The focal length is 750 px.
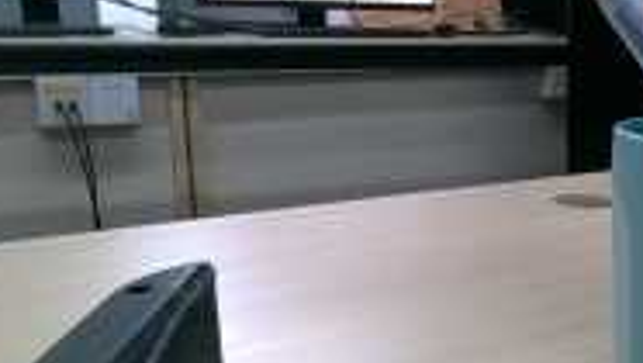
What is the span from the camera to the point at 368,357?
1.006 feet

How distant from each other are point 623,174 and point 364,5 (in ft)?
5.49

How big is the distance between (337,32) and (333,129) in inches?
7.42

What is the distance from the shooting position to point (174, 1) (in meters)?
1.79

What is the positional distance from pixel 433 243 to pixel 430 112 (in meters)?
1.16

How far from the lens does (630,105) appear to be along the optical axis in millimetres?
1343

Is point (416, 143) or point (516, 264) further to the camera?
point (416, 143)

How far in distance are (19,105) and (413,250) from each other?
1076mm

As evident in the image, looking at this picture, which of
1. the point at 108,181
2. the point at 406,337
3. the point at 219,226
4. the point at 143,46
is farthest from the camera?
the point at 108,181

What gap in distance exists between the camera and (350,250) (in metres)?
0.45

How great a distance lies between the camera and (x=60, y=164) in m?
1.40

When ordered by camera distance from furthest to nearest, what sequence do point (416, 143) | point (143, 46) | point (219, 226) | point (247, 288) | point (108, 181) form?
point (416, 143) → point (108, 181) → point (143, 46) → point (219, 226) → point (247, 288)

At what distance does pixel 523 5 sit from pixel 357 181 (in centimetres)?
62.1

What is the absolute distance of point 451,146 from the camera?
1.62 m

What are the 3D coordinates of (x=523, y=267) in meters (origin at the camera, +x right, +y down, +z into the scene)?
(0.114, 0.049, 0.411)

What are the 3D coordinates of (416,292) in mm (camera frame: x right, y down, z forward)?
(49, 57, 380)

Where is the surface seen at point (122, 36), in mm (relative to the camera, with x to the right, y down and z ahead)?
(-345, -254, 1433)

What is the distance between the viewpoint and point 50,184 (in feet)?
4.60

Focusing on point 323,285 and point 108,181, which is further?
point 108,181

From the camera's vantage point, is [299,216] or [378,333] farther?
[299,216]

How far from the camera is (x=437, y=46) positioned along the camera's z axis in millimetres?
1438

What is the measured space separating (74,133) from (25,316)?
3.543 ft

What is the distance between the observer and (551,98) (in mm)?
1667
